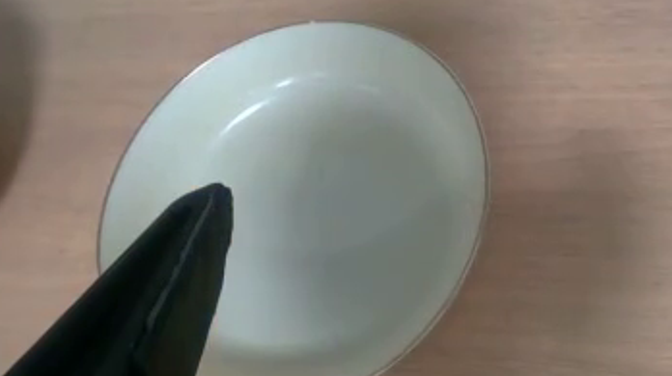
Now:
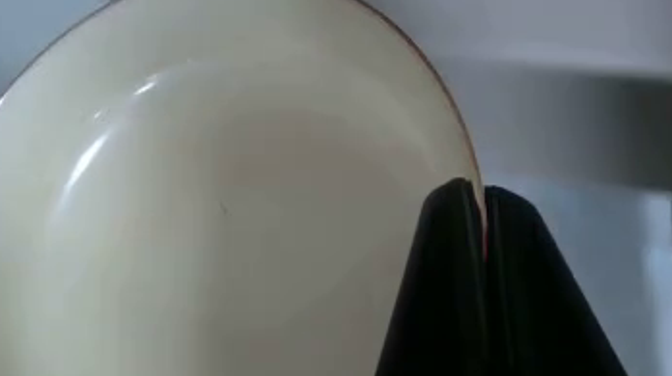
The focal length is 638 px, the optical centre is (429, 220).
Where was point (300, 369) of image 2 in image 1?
out of view
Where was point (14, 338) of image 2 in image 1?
out of view
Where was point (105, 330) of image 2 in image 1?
out of view
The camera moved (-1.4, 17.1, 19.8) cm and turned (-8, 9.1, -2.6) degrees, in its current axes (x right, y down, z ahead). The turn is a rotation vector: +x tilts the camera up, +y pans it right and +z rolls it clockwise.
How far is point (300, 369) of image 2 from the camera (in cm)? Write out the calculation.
In image 1: out of view, so can't triangulate
Depth by eye ≈ 14.7 cm
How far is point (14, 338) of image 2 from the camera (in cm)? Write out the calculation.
In image 1: out of view, so can't triangulate
Depth by eye ≈ 15.3 cm
